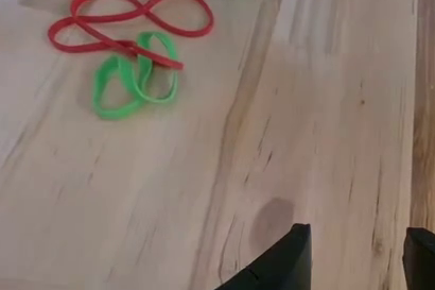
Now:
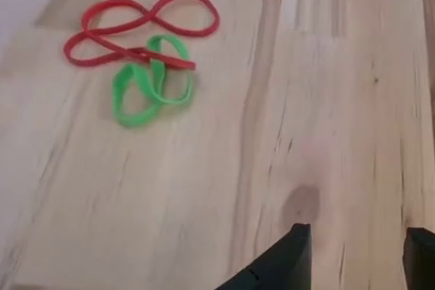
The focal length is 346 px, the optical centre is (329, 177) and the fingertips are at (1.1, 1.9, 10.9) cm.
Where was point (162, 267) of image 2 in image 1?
[123, 268]
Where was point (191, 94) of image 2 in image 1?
[176, 93]
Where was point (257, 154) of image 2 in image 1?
[235, 162]
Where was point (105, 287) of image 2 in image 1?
[61, 283]
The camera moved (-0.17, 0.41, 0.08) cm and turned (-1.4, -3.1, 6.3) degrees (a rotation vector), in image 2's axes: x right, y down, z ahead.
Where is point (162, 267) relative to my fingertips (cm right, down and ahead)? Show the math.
Same point in image 1: (123, 268)
Lens distortion: small
With the camera's turn undone = (123, 268) rotated by (1.4, 3.1, -6.3) degrees = (159, 277)
Parallax in y = 277 - 267 = 10 px
Pixels from centre = 277 - 177 = 100 px
Depth = (focal length * move down - pixels from centre * move ahead) / parallax = (346 * 0.41 - 100 * 0.08) / 10 = (141.86 - 8) / 10 = 133.86 / 10 = 13.4 cm
Right of the camera = (x - centre x) * depth / focal length = (162 - 329) * 13.4 / 346 = -6.5 cm
Down from the camera = (y - centre y) * depth / focal length = (267 - 177) * 13.4 / 346 = 3.5 cm
Offset = (right, down, depth) - fingertips = (-6.5, 3.5, 13.4) - (1.1, 1.9, 10.9) = (-7.6, 1.6, 2.5) cm
Between the fingers? no
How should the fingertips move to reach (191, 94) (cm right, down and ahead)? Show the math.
Same point in image 1: (176, 93)
Lens distortion: small
With the camera's turn undone = (176, 93) rotated by (1.4, 3.1, -6.3) degrees = (189, 102)
Parallax in y = 102 - 94 = 8 px, too small to triangulate
Depth ~ 17.3 cm
Right of the camera = (x - centre x) * depth / focal length = (191 - 329) * 17.3 / 346 = -6.9 cm
Down from the camera = (y - centre y) * depth / focal length = (94 - 177) * 17.3 / 346 = -4.2 cm
Offset = (right, down, depth) - fingertips = (-6.9, -4.2, 17.3) - (1.1, 1.9, 10.9) = (-8.0, -6.1, 6.4) cm
Between the fingers? no
